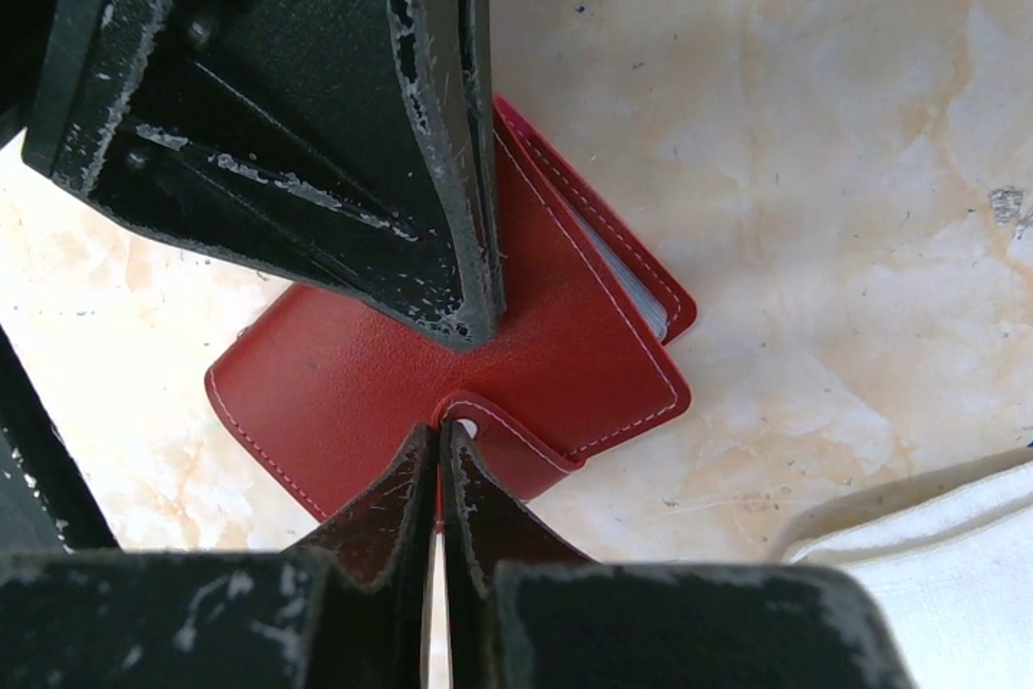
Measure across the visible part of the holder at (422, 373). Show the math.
Real span ≈ 11.1 cm
Edges: (310, 513), (623, 223)
Apparent span = √((623 - 310)² + (513 - 223)²) = 427 px
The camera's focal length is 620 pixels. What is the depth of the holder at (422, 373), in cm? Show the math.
Distance from the camera = focal length · real span / apparent span = 620 · 11.1 / 427 = 16.1 cm
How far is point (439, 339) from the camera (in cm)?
13.3
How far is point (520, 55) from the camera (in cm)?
13.5
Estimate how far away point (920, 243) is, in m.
0.134
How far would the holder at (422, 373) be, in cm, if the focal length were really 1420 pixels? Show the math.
Distance from the camera = focal length · real span / apparent span = 1420 · 11.1 / 427 = 36.9 cm
